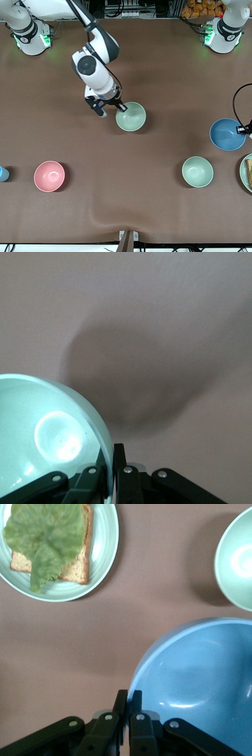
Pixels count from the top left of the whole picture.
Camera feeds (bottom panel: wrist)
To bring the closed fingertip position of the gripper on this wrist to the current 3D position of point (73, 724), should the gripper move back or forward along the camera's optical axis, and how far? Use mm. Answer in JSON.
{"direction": "back", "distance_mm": 53}

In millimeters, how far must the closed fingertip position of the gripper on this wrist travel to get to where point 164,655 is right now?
54

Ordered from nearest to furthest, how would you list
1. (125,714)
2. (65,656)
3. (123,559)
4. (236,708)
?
1. (125,714)
2. (236,708)
3. (123,559)
4. (65,656)

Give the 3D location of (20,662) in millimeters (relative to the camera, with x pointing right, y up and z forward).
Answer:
(-191, -60, 385)

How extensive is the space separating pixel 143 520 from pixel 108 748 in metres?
0.30

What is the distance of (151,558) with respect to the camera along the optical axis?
31.1cm

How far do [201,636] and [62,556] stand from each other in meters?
0.22

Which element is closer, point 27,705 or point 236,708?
point 236,708

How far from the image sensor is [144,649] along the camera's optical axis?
0.35m

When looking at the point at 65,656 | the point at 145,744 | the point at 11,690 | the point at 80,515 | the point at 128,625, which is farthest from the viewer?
the point at 11,690

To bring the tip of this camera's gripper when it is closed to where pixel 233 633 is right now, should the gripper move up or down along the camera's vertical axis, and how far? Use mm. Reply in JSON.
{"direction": "up", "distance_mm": 61}

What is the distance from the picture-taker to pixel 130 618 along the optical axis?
0.34m

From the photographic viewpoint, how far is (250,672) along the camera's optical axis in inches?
6.84

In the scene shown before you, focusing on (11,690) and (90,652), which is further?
(11,690)

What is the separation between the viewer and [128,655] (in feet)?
1.17

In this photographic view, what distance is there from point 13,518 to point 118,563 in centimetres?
15.3

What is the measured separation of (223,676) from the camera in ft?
0.61

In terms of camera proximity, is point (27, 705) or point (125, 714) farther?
point (27, 705)

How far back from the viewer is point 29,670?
38.8cm

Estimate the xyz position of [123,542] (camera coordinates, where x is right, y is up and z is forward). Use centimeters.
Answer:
(-0.3, 13.3, 31.0)

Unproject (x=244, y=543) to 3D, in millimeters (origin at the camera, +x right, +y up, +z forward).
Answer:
(173, 127, 283)

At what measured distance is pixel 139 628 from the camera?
1.126 ft

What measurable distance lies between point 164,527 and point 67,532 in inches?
5.45

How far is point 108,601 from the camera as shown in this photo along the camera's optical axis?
337 mm

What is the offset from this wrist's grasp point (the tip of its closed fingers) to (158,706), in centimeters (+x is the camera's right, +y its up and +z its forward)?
(2.8, -0.9, 2.6)

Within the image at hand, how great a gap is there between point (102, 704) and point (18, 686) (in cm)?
16.2

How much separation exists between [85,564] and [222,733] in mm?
272
